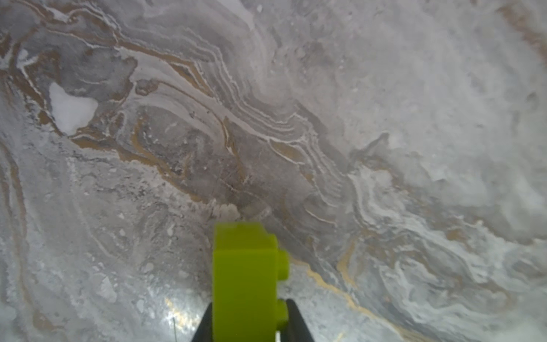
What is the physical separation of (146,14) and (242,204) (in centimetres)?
8.4

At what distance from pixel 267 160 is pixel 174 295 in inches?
2.74

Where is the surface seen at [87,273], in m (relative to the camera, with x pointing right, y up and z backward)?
(-0.082, -0.042, -0.103)

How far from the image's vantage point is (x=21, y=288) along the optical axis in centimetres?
10.1

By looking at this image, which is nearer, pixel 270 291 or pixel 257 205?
pixel 270 291

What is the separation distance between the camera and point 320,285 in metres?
0.11

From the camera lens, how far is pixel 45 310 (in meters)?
0.10

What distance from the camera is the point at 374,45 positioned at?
0.11 metres

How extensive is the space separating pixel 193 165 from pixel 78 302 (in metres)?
0.08

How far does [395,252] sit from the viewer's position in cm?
11.5

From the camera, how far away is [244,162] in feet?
0.35

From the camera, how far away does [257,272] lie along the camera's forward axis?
73 mm

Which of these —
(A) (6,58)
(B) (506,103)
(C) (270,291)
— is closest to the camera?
(C) (270,291)

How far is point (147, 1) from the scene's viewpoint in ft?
0.32

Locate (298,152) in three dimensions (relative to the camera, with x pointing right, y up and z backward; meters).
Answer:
(0.010, 0.007, -0.108)

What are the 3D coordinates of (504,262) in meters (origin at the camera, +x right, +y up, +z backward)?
(0.101, -0.038, -0.120)

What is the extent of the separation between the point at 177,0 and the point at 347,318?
0.485ft

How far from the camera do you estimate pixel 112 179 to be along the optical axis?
102 millimetres

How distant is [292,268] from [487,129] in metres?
0.10

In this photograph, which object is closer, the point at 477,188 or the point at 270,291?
the point at 270,291

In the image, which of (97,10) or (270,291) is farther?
(97,10)

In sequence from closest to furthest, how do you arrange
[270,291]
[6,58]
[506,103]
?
[270,291] < [6,58] < [506,103]

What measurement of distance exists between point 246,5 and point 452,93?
94 mm
